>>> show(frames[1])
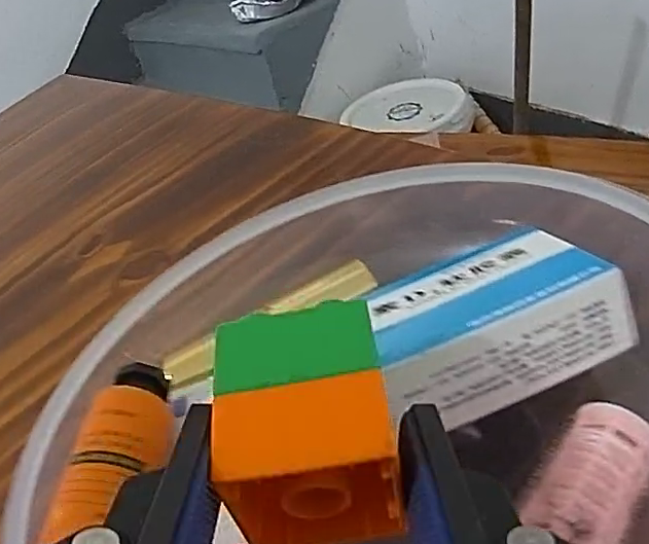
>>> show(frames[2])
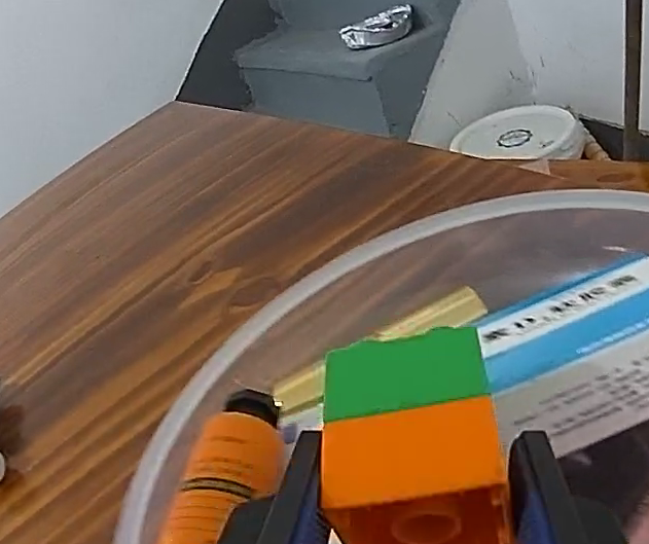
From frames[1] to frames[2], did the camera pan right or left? Left.
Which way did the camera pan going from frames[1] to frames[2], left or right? Left.
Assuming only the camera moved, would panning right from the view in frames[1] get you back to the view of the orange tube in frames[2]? No.
